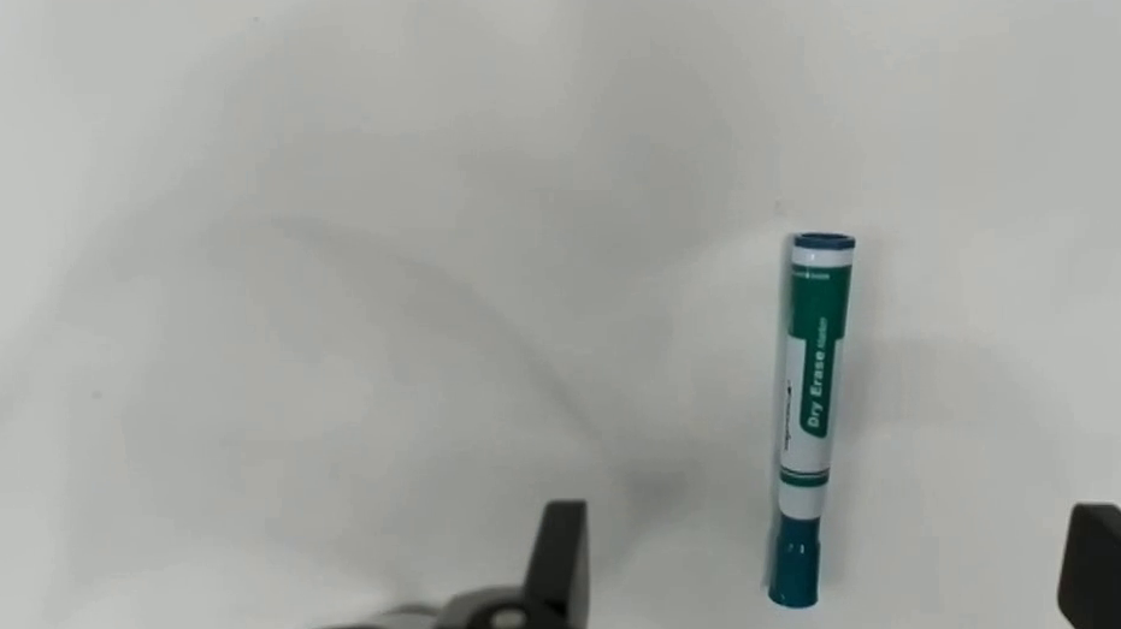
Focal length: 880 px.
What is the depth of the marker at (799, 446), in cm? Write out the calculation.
Actual span ≈ 13.0 cm
Opposite edges: (782, 606), (822, 233)
Span in the image = √((822 - 782)² + (606 - 233)²) = 375 px
Distance = focal length × actual span / span in the image = 880 × 13.0 / 375 = 30.5 cm
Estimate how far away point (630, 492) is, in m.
0.308
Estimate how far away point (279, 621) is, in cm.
31.7
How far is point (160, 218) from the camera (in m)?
0.268
